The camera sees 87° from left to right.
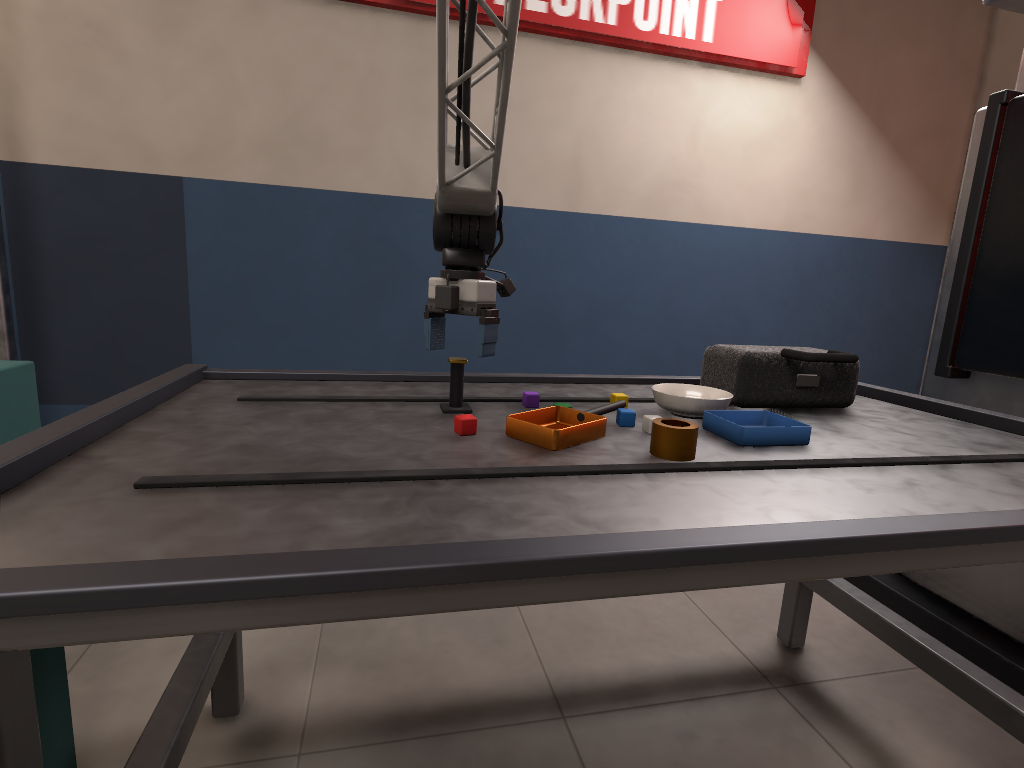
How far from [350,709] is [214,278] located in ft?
6.29

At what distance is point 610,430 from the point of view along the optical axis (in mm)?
956

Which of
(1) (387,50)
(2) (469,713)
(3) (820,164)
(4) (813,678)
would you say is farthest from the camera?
(3) (820,164)

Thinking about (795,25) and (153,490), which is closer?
(153,490)

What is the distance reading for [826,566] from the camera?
55.3 cm

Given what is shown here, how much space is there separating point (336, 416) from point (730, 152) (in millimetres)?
2718

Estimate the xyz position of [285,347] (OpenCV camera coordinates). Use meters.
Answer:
(-1.060, -0.171, 2.529)

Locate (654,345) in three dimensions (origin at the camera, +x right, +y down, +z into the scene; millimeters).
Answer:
(781, -211, 2960)

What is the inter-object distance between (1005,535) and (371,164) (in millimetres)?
2507

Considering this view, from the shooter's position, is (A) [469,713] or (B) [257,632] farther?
(B) [257,632]

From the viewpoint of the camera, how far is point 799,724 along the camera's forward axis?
1329 millimetres

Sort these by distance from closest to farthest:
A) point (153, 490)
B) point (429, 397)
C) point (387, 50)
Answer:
point (153, 490) < point (429, 397) < point (387, 50)

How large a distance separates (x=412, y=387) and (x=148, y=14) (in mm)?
2152

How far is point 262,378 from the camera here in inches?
48.15

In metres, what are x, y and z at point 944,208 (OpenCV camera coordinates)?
(2.583, -1.048, 3.226)

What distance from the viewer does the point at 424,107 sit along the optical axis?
247.1cm

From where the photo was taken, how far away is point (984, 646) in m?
1.49

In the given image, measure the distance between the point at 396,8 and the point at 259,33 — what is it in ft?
1.93

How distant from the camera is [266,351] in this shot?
2.51 metres

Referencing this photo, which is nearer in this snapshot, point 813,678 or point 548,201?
point 813,678

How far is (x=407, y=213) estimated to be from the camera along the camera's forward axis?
8.334 ft

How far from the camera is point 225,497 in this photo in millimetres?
586

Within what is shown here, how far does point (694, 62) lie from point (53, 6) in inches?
109.21
